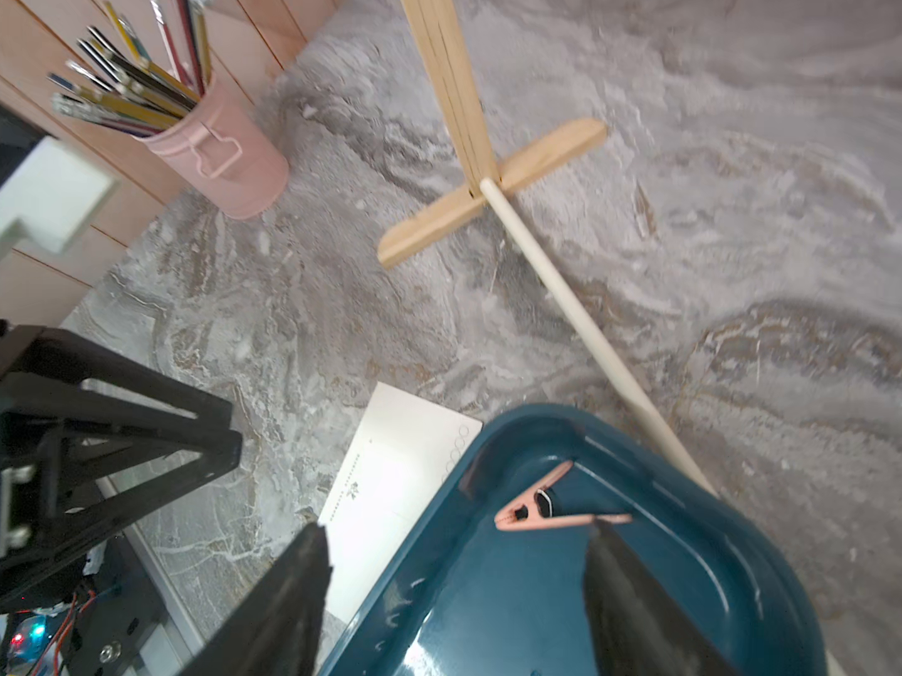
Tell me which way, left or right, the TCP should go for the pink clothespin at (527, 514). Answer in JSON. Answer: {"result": "right"}
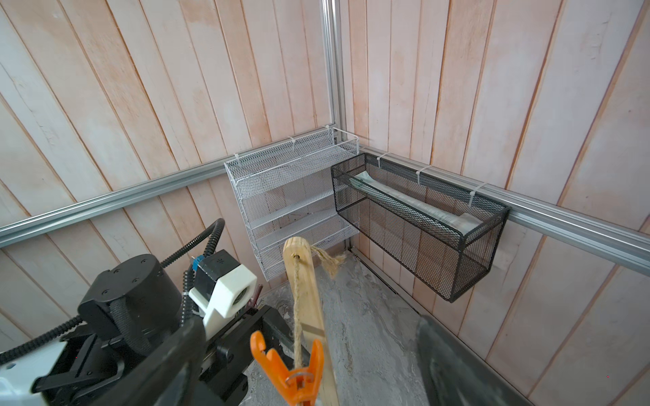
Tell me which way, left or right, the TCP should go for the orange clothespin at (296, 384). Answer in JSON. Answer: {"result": "left"}
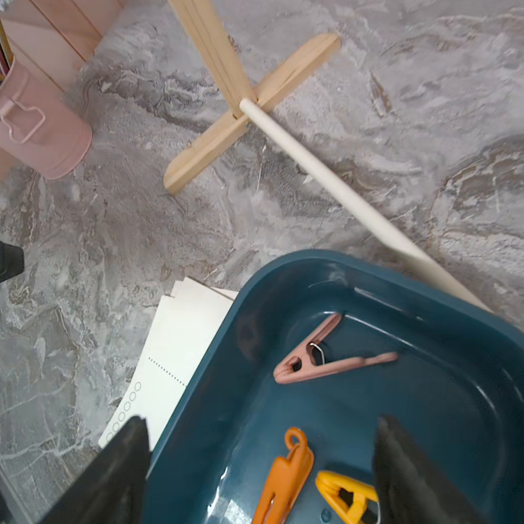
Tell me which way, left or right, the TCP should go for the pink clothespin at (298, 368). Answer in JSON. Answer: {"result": "right"}
